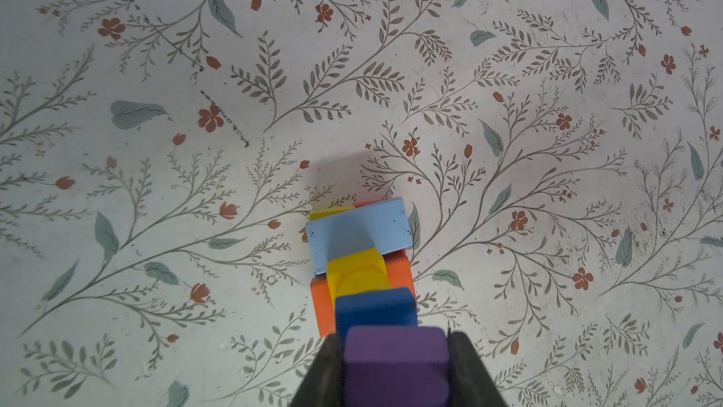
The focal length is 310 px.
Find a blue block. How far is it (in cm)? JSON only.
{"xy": [368, 226], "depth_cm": 18.8}
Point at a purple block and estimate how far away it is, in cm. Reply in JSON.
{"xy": [396, 358], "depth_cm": 8.0}
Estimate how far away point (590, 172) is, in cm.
27.4
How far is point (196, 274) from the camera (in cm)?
21.0
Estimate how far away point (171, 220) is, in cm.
20.8
